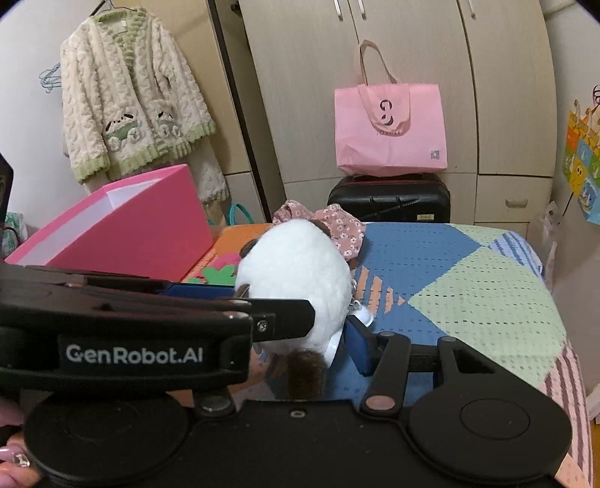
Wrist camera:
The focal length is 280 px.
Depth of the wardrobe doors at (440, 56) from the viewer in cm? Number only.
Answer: 59.4
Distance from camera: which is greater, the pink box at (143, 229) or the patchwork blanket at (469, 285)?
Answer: pink box
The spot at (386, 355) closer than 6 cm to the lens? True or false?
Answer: false
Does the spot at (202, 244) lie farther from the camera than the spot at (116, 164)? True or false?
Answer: false
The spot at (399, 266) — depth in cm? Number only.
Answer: 24.0
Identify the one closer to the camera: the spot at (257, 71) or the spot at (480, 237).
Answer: spot at (480, 237)
